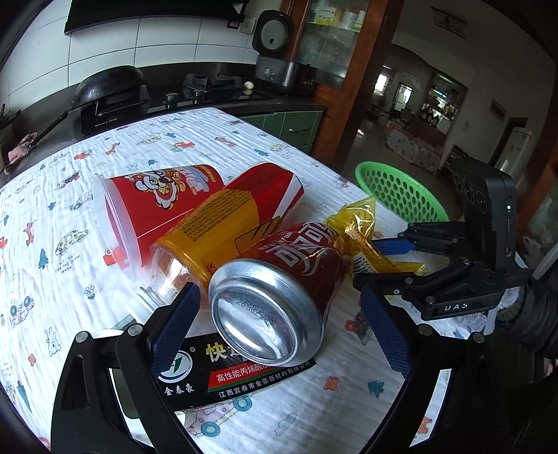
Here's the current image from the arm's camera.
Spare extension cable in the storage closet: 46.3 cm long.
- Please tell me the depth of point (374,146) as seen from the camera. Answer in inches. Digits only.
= 130.4
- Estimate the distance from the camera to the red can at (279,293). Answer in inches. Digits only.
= 3.2
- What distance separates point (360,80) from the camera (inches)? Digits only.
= 34.1
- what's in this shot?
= A kitchen table with a patterned cloth holds a pile of cans and packaging, with black gripper parts in the foreground, another black gripper at right, and a stove and counter behind.
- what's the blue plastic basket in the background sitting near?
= The basket is actually green, and it's just past the far edge of the table, near the black gripper on the right.
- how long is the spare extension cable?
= It's 46.3 cm long.
